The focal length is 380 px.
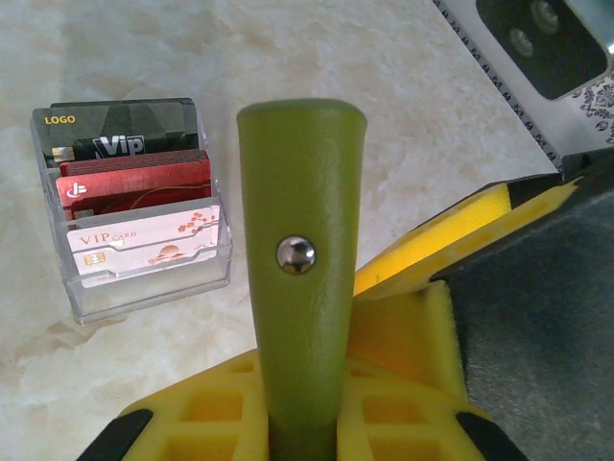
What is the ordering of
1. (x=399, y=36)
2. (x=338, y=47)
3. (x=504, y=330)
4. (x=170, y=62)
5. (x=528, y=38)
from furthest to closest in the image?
(x=399, y=36) > (x=338, y=47) > (x=170, y=62) > (x=528, y=38) > (x=504, y=330)

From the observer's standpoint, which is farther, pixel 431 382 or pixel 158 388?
pixel 158 388

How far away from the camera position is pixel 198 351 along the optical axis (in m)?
0.27

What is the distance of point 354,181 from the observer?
5.7 cm

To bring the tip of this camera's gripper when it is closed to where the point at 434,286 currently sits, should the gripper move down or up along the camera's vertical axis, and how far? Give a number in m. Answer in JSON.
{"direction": "up", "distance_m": 0.025}

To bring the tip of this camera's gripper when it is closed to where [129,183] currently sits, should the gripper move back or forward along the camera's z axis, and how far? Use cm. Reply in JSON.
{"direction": "forward", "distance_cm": 14.2}

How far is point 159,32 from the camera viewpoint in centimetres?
36.1

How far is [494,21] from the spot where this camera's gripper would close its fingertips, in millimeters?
125

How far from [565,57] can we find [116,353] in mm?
275

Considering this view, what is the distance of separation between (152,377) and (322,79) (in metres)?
0.34

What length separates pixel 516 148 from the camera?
50.8 cm

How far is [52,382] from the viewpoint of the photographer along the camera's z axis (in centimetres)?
22.9

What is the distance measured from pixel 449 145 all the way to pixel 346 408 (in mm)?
450

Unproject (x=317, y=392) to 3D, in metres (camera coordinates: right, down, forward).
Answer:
(0.003, 0.026, 0.061)

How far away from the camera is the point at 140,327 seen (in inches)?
10.17

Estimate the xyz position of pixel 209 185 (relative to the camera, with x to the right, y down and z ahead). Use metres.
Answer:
(-0.064, -0.033, 0.264)

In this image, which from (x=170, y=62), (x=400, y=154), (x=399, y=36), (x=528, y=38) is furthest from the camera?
(x=399, y=36)

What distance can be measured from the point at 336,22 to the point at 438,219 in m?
0.42

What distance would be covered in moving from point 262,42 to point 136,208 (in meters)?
0.26

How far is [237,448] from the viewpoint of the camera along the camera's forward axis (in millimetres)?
56

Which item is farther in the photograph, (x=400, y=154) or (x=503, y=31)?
(x=400, y=154)

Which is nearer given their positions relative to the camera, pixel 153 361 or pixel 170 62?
pixel 153 361

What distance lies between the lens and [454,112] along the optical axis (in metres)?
0.49

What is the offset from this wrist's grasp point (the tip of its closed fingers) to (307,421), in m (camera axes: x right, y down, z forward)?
(0.000, -0.003, -0.032)

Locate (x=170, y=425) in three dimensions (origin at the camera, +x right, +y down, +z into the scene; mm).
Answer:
(-21, 31, 61)

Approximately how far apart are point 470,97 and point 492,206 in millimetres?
462

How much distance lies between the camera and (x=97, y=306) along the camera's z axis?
0.25 metres
